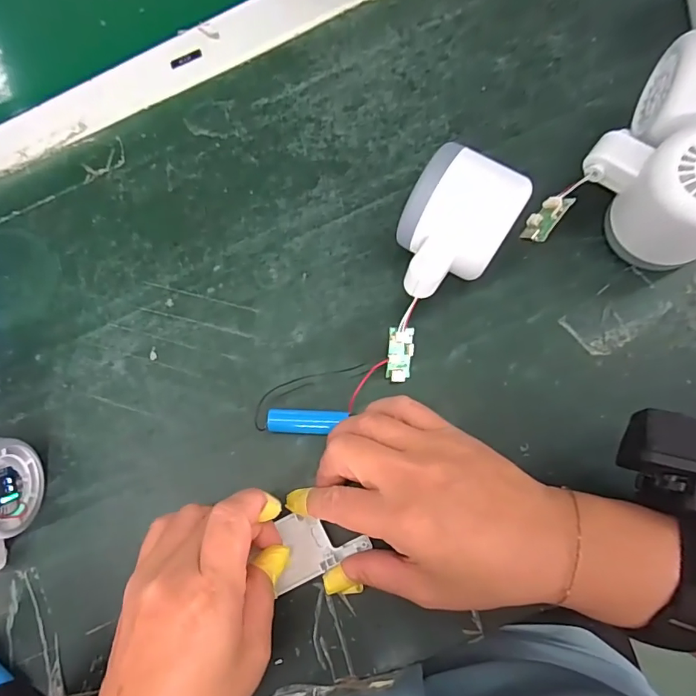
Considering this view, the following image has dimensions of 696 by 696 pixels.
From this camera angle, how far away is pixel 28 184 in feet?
1.096

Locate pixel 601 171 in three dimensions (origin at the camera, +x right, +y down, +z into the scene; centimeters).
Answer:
(13.9, -9.5, 29.5)

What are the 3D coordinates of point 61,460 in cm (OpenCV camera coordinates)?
(-19.0, 7.5, 28.3)

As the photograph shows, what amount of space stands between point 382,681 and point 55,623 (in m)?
0.206

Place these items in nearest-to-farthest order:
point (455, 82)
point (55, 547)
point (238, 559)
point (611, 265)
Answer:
point (238, 559) → point (55, 547) → point (611, 265) → point (455, 82)

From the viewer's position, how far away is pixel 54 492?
278mm

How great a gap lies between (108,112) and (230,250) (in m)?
0.141

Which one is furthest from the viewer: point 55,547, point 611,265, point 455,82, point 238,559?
point 455,82

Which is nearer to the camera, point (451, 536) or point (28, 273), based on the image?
point (451, 536)

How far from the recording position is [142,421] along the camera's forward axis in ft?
0.945

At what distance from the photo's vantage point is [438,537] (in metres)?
0.208

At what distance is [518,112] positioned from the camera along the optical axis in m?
0.343

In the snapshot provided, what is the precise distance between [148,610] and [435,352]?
214mm

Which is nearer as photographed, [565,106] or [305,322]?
[305,322]

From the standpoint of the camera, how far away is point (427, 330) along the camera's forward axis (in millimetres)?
304

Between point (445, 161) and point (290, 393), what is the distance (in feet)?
0.506

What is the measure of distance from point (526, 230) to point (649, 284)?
8.7 cm

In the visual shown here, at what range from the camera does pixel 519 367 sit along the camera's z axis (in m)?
0.294

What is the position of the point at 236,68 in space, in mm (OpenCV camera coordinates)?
(-82, -195, 360)

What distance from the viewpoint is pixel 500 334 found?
0.993ft

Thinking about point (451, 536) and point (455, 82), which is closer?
point (451, 536)

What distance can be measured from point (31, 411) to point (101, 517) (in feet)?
0.290

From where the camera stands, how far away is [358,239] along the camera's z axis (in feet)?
1.055
